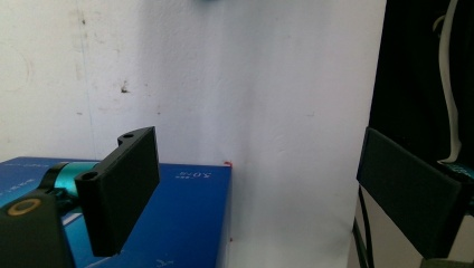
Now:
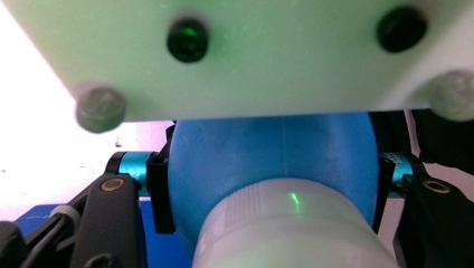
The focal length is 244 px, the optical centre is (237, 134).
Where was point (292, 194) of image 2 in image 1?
out of view
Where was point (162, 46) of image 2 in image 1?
moved
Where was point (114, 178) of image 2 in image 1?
on the gripper
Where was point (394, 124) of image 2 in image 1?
[433, 110]
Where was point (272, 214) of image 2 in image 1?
out of view
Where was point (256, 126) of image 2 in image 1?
out of view
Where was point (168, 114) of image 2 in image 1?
moved
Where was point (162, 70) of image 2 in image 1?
moved
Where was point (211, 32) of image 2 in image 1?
moved
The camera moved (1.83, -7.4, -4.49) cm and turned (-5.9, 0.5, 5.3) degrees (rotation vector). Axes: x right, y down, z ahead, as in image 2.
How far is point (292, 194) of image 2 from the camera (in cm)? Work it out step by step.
Match in image 1: out of view, so can't triangulate
Depth ≈ 5.8 cm
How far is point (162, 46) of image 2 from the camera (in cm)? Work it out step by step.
Match in image 1: it moved, so can't triangulate
Depth ≈ 4.6 cm
